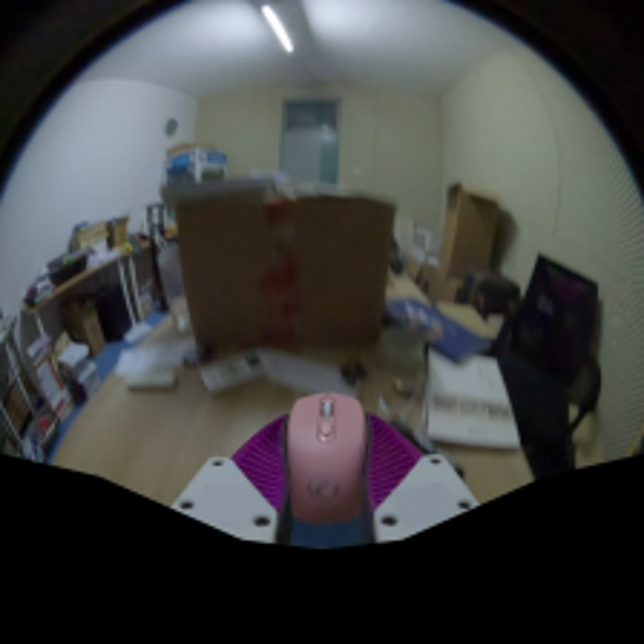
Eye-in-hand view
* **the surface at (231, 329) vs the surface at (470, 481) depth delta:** 0.8 ft
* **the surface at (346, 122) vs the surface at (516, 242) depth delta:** 4.2 ft
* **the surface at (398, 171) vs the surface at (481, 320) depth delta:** 5.6 ft
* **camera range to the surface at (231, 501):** 0.2 ft
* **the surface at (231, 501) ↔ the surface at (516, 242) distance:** 7.4 ft
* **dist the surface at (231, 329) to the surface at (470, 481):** 1.7 ft
